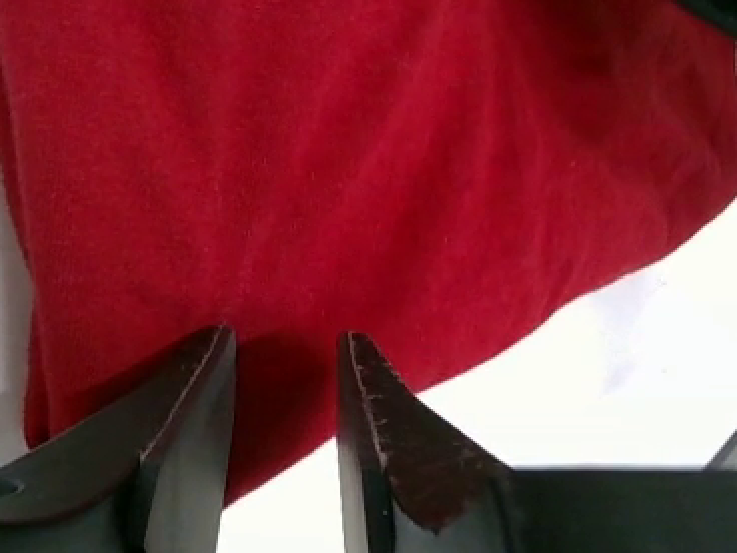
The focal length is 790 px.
(1) Report the depth value at the red cloth located at column 345, row 113. (in centimetres)
Solution: 16.1 cm
(2) left or right of the gripper, the red cloth located at column 345, row 113?
Solution: Right
